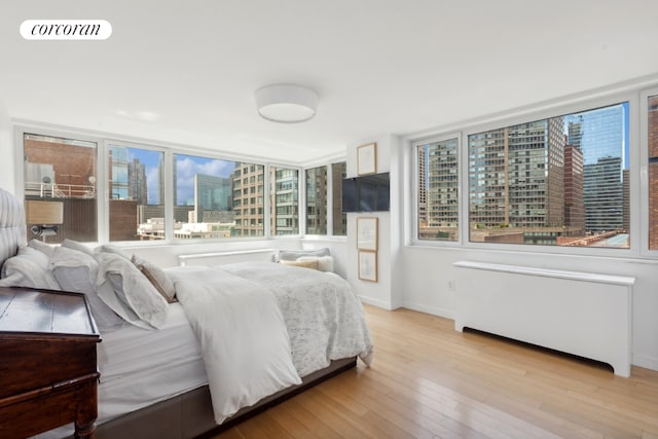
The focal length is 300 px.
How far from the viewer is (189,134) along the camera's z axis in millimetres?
4008

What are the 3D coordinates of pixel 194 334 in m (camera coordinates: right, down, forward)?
(-0.75, 0.65, 1.71)

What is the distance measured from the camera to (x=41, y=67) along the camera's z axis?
2227mm

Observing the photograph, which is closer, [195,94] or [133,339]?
[133,339]

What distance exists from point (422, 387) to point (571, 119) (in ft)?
9.63

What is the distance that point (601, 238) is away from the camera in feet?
9.41

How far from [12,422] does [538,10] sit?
9.07 feet

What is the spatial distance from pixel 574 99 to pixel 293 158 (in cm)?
408

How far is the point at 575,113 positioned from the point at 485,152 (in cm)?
87

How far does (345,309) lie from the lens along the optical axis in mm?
2438

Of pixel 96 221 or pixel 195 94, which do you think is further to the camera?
pixel 96 221

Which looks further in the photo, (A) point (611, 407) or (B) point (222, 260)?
(B) point (222, 260)

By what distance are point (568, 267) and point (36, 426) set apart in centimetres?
377

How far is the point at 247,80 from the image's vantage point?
8.20 ft

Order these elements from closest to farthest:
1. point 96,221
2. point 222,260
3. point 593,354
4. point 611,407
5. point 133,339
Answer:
point 133,339
point 611,407
point 593,354
point 96,221
point 222,260

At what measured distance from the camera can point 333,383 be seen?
7.64ft

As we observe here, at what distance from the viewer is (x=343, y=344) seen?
2.36 meters

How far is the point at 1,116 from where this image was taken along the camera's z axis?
2457mm

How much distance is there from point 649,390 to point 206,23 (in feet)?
12.8

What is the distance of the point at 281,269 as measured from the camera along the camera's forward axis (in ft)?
9.10

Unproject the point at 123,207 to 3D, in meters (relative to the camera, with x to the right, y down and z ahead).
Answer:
(-2.78, -0.17, 4.12)

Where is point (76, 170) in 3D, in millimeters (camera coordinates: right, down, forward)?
(-3168, -619, 3820)

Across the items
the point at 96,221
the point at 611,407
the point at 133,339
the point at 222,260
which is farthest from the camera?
the point at 222,260
